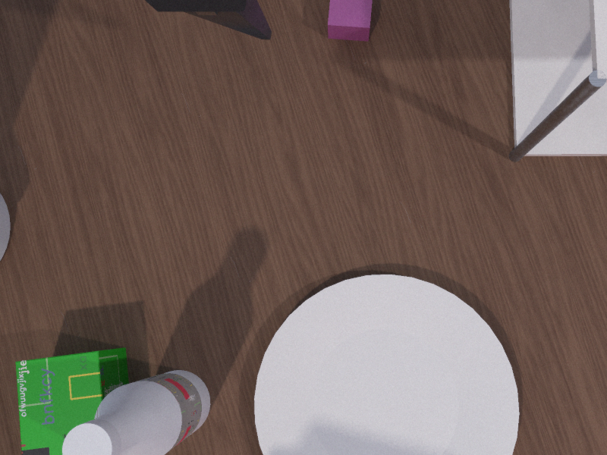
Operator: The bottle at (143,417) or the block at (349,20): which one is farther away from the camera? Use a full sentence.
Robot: Between the bottle at (143,417) and the block at (349,20), the more distant from the lens is the block.
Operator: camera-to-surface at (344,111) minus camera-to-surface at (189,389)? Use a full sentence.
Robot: Seen from the camera, the surface at (344,111) lies further off than the surface at (189,389) by about 9.1 centimeters.
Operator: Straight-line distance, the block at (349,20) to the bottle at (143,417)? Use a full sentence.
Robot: The bottle at (143,417) lies at a distance from the block at (349,20) of about 40.1 centimeters.
